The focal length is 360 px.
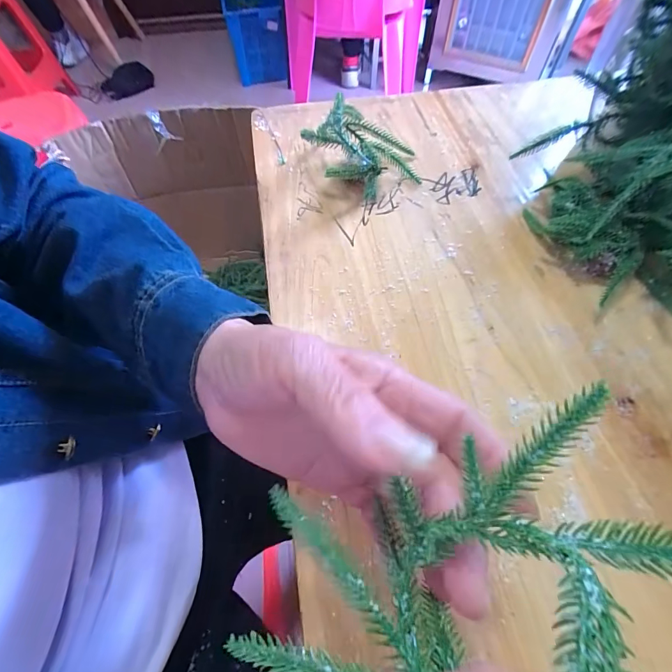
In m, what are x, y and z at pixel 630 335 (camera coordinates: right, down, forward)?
(0.232, 0.000, 0.290)

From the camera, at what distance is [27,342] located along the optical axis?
0.190m

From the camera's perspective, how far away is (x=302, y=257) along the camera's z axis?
333 mm

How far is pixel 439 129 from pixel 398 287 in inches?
9.33

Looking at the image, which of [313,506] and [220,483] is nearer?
[313,506]

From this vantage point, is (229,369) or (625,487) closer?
(229,369)

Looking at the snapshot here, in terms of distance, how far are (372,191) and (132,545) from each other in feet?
1.180

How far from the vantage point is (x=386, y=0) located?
126.2 centimetres

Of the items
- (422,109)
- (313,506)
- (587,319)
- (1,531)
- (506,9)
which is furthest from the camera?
(506,9)

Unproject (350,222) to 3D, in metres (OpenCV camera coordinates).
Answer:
(0.014, -0.110, 0.351)

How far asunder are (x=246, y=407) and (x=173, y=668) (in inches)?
11.36

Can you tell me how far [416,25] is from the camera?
162.5cm

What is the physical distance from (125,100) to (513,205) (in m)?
2.128

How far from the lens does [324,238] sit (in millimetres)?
341

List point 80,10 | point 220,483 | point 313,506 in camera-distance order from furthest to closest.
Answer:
point 80,10 → point 220,483 → point 313,506

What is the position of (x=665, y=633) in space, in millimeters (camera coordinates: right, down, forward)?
(178, 161, 200)

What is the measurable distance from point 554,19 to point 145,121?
161.5 centimetres

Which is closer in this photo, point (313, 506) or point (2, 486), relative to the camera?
point (2, 486)

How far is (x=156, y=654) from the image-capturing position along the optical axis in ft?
0.870

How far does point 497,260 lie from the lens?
12.94 inches

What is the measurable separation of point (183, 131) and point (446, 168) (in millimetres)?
792

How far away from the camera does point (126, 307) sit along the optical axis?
0.199 m

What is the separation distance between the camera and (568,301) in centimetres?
30.5
